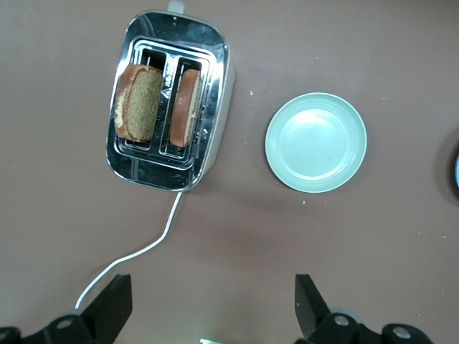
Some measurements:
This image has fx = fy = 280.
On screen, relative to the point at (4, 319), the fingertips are higher.
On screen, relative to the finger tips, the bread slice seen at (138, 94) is higher.
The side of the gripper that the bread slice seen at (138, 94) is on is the left.
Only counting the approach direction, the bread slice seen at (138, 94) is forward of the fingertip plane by 22 centimeters.
